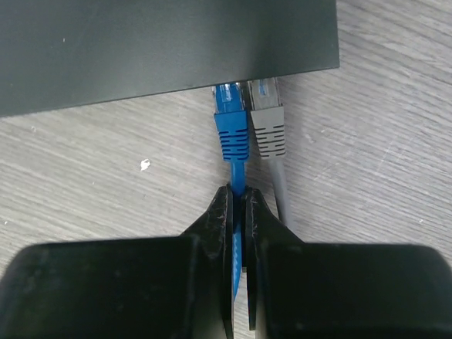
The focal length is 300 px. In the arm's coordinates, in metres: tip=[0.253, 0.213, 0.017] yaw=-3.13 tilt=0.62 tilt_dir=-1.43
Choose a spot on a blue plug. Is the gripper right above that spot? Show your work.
Blue plug: at (233, 133)
Going straight down, the gripper lands at: (242, 196)
Offset right in the image: about -0.002 m
Offset up in the image: about 0.034 m
Image right, in the arm's axes = (cos(yaw), sin(yaw)) = (cos(-3.13), sin(-3.13)) = (-1.000, -0.012)
Image up, in the arm's axes = (-sin(yaw), cos(yaw)) = (0.012, -1.000)
Move = offset right * image right + offset up * image up = -0.002 * (-1.000, -0.012) + 0.034 * (0.012, -1.000) = (0.002, -0.034) m
Goal = tip + move = (0.253, 0.213) + (0.002, -0.034) = (0.255, 0.179) m
Distance to move = sqrt(0.002^2 + (-0.034)^2) = 0.034 m
Lined up (within 0.02 m)? 0.034 >= 0.02, so no
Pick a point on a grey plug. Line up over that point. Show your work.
Grey plug: at (269, 129)
Going straight down, the gripper lands at: (242, 196)
Offset right in the image: about 0.013 m
Offset up in the image: about 0.035 m
Image right, in the arm's axes = (cos(yaw), sin(yaw)) = (cos(-3.13), sin(-3.13)) = (-1.000, -0.012)
Image up, in the arm's axes = (-sin(yaw), cos(yaw)) = (0.012, -1.000)
Move = offset right * image right + offset up * image up = 0.013 * (-1.000, -0.012) + 0.035 * (0.012, -1.000) = (-0.013, -0.035) m
Goal = tip + move = (0.253, 0.213) + (-0.013, -0.035) = (0.240, 0.178) m
Distance to move = sqrt((-0.013)^2 + (-0.035)^2) = 0.037 m
Lined up before the move (within 0.02 m)? 0.037 >= 0.02, so no
